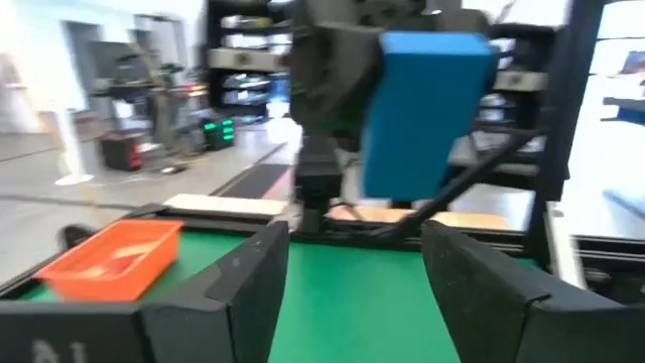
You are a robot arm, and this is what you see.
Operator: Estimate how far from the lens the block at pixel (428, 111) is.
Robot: Approx. 0.4 feet
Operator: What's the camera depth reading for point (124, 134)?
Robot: Approx. 12.8 feet
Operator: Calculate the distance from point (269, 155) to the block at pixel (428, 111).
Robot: Approx. 13.8 feet
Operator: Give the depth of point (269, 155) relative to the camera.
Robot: Approx. 13.9 feet
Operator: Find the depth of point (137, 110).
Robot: Approx. 13.8 feet
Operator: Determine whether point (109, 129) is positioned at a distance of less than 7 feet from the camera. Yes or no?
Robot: No
